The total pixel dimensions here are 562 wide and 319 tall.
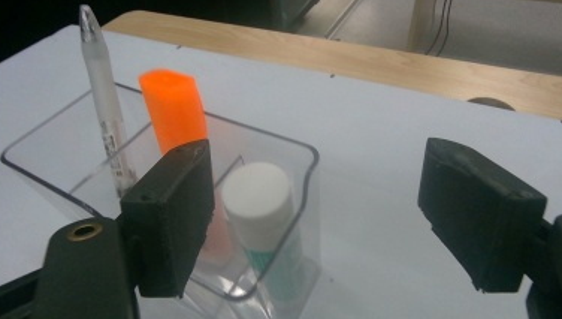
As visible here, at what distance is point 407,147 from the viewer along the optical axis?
0.257m

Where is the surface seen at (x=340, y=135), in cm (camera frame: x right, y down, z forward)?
(5.0, -2.0, 27.4)

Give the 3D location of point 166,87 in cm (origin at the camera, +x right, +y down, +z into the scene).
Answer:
(-4.6, -2.9, 13.4)

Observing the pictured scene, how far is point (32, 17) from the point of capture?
0.928m

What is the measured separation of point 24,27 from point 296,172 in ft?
3.646

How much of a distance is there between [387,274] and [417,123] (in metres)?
0.141

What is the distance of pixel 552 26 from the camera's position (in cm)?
165.2

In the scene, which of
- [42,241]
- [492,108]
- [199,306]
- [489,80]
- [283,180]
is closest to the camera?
[283,180]

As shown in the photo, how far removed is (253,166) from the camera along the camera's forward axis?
12.9 cm

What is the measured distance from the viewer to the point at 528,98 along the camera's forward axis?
31.2 centimetres

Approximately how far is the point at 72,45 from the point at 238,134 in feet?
1.330

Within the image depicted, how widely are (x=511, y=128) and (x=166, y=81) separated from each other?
0.268 m

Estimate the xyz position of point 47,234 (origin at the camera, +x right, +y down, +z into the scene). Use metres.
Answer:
(-0.168, 0.054, 0.238)

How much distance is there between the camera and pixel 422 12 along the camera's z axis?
4.690ft

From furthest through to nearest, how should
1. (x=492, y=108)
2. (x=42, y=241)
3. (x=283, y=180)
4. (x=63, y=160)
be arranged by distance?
(x=492, y=108)
(x=42, y=241)
(x=63, y=160)
(x=283, y=180)

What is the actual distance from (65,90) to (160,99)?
0.301 metres

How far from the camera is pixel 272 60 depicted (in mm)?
402

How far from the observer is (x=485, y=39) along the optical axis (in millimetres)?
1619

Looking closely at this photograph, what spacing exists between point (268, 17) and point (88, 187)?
4.813 ft

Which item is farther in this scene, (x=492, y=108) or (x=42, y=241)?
(x=492, y=108)

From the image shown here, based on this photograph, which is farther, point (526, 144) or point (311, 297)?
point (526, 144)

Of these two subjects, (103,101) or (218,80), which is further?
(218,80)

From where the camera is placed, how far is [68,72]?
389 millimetres
